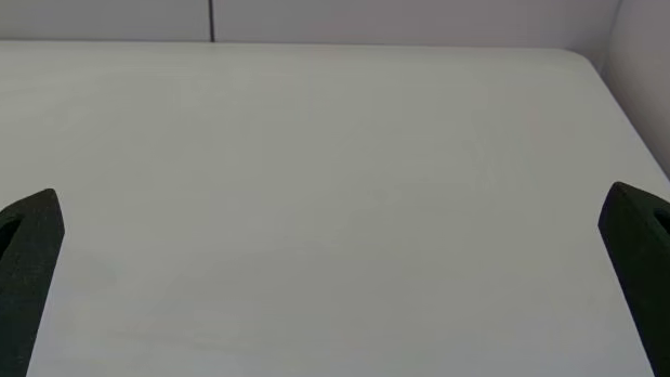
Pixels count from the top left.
[INFO] farther target (the surface at [120, 116], the surface at [330, 306]): the surface at [120, 116]
[INFO] line length the surface at [104, 141] to the surface at [330, 306]: 248 millimetres
[INFO] the surface at [341, 369] camera distance: 375 millimetres
[INFO] the surface at [529, 317] z-depth: 419 millimetres
[INFO] distance from camera to the surface at [441, 363]: 383 millimetres
[INFO] depth to the surface at [104, 141]: 545 millimetres
[INFO] Distance (the surface at [341, 369], the surface at [656, 343]): 282 millimetres
